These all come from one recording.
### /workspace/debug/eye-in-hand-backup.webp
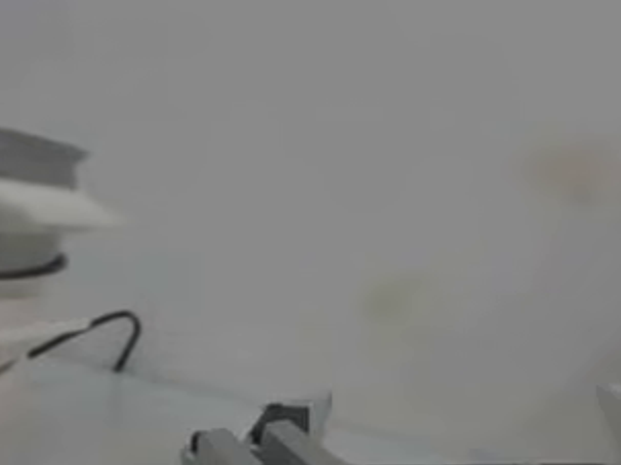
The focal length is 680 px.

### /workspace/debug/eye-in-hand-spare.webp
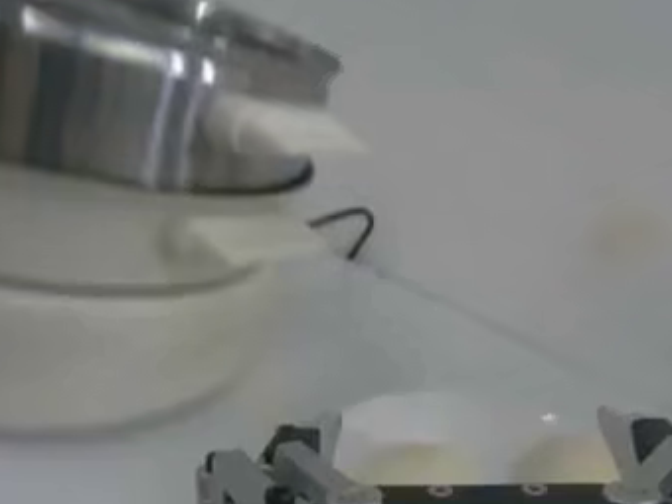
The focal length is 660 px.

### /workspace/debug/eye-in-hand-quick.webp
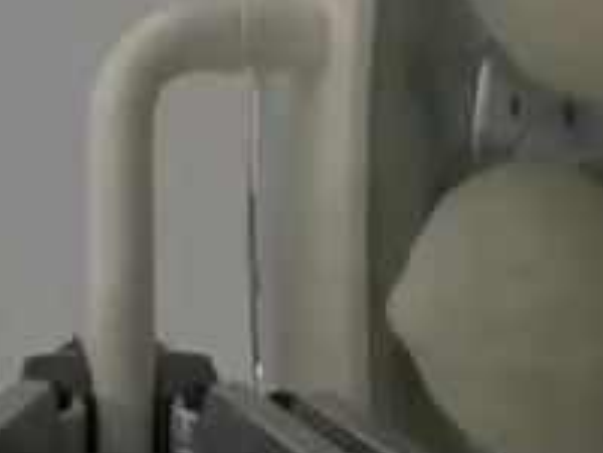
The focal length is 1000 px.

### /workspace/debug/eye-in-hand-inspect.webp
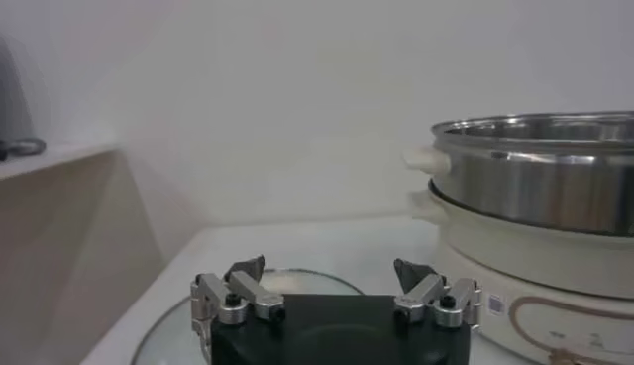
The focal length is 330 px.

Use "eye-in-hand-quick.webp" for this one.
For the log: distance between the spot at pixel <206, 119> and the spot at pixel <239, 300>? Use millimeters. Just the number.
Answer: 96
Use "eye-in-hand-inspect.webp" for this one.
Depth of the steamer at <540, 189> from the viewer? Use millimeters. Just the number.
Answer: 270
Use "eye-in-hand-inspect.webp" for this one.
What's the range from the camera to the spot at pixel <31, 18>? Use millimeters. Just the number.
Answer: 655
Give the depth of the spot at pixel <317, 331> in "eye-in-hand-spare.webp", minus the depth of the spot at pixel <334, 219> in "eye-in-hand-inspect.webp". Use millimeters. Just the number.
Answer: -164
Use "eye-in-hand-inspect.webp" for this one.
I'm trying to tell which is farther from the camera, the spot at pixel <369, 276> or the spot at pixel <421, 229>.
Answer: spot at pixel <421, 229>
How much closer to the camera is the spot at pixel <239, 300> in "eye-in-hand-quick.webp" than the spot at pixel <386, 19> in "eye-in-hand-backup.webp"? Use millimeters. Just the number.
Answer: 167
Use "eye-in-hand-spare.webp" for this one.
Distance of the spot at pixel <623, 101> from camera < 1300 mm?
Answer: Yes
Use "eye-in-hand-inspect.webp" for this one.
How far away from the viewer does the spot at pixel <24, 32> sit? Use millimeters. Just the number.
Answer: 662
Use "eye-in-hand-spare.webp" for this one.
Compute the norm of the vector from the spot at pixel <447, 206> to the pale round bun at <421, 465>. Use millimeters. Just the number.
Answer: 330
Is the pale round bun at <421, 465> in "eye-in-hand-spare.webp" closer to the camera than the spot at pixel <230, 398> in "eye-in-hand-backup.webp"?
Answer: Yes
